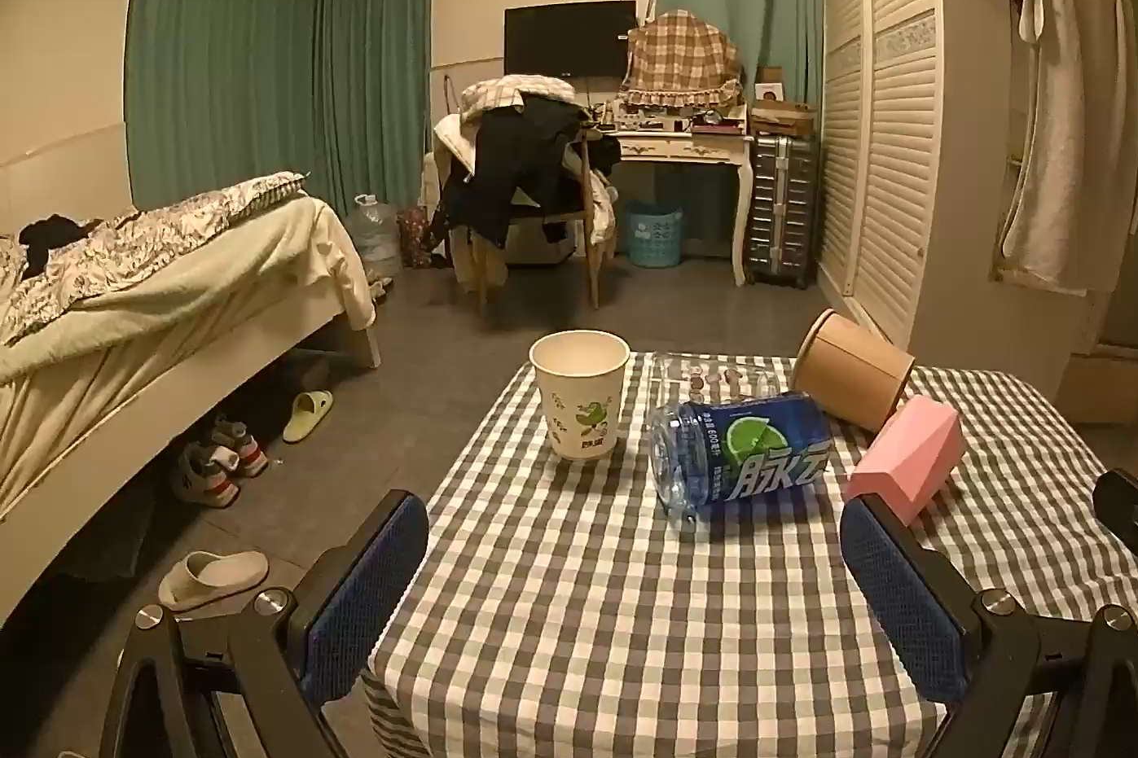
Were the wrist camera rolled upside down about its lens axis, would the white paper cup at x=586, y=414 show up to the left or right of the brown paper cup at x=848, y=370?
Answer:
right
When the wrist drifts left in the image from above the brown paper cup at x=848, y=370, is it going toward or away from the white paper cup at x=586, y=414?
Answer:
toward
